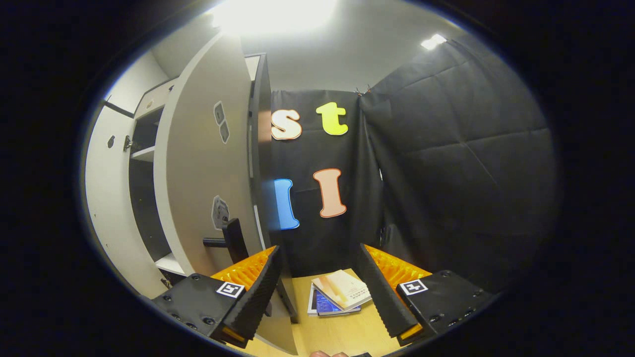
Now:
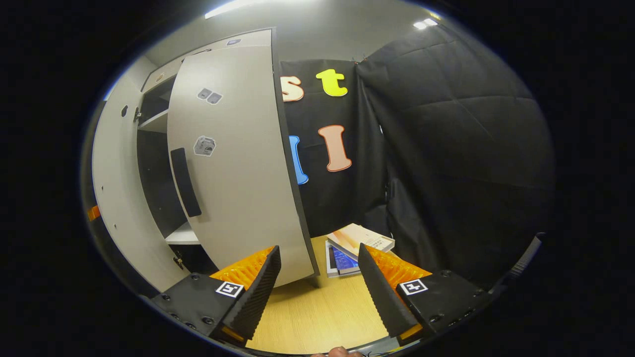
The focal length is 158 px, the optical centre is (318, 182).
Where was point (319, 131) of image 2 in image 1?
[314, 174]
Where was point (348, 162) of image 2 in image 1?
[343, 209]
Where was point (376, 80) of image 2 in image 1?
[378, 116]
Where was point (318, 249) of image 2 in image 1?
[301, 289]
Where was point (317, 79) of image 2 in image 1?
[317, 114]
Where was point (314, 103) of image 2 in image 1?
[312, 143]
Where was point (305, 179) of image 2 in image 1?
[296, 224]
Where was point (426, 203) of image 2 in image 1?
[421, 252]
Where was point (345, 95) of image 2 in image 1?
[345, 134]
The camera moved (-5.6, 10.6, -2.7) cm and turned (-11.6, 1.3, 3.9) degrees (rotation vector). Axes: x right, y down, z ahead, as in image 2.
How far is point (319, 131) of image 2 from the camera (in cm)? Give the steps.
Same point in image 1: (314, 174)
Lens distortion: too large to triangulate
Depth ≈ 84.2 cm
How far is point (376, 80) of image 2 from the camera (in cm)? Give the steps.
Same point in image 1: (378, 116)
Lens distortion: too large to triangulate
Depth ≈ 71.9 cm
